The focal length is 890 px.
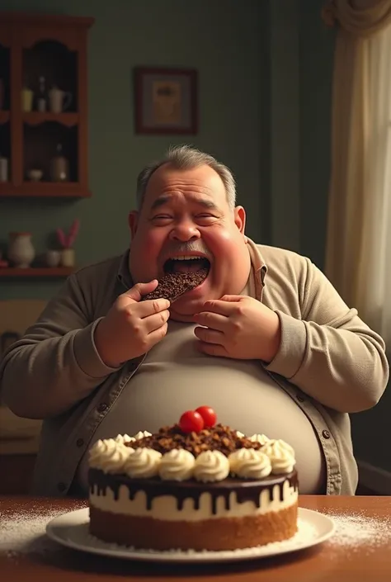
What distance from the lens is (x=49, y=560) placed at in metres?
1.12

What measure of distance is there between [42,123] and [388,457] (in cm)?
251

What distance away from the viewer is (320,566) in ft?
3.57

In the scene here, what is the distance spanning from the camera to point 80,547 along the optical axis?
3.58 feet

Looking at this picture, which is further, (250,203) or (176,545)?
(250,203)

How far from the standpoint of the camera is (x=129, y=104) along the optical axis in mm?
4969

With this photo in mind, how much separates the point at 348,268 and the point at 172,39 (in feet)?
6.05

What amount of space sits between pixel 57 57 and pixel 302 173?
150 cm

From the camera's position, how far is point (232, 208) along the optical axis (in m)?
2.02

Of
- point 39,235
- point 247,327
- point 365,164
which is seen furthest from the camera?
point 39,235

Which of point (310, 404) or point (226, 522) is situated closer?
point (226, 522)

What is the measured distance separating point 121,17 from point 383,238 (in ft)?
6.89

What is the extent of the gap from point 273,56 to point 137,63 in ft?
2.49

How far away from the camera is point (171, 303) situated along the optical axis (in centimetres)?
185

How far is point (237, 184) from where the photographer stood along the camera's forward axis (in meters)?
5.01

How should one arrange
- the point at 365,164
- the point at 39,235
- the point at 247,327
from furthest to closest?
the point at 39,235
the point at 365,164
the point at 247,327

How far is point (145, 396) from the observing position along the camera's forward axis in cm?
170

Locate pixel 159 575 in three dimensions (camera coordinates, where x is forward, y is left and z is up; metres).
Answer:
(1.06, 0.04, -0.34)

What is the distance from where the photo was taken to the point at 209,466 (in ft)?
3.53

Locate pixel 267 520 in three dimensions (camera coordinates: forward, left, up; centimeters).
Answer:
(110, -9, -28)

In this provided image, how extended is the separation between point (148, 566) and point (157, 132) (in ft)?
13.3

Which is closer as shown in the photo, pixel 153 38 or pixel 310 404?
pixel 310 404

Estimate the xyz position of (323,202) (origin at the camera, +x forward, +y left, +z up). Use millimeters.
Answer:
(4645, -670, 461)
